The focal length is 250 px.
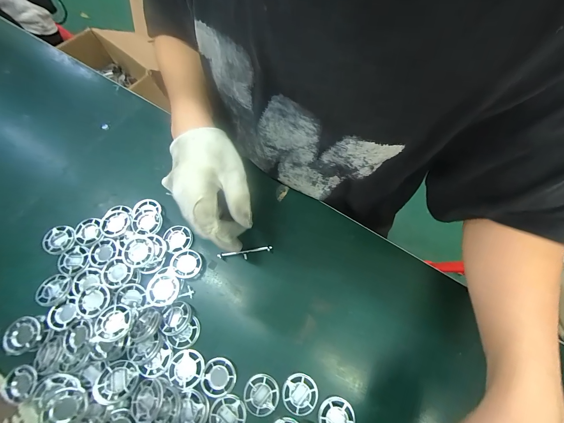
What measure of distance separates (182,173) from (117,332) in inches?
7.78

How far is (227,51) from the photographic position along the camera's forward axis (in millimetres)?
240

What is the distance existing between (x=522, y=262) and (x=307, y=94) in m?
0.274

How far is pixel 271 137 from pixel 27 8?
3.067ft

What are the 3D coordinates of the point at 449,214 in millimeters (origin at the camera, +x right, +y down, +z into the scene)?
(226, 3, 342)

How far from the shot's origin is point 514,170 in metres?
0.227

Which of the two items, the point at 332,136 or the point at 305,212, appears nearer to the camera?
the point at 332,136

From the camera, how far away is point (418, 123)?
0.693ft

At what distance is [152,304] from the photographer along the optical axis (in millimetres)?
311

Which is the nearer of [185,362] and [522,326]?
[522,326]

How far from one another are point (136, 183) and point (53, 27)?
78.7 centimetres

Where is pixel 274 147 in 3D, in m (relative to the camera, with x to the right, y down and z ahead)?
(-0.010, -0.080, 0.318)

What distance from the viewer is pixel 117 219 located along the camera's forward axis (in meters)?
0.354

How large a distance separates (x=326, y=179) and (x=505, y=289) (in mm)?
223

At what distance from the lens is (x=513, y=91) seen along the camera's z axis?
0.167 m

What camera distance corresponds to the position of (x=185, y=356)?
0.970 feet

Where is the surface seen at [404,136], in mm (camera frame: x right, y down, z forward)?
(110, -67, 228)

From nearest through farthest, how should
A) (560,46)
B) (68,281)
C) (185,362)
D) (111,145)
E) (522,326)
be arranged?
(560,46) → (522,326) → (185,362) → (68,281) → (111,145)

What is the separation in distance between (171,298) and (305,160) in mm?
238

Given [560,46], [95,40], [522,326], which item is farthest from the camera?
[95,40]

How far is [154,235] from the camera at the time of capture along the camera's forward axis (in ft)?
1.106

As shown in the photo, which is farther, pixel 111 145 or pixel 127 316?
pixel 111 145

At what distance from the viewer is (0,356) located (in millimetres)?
312
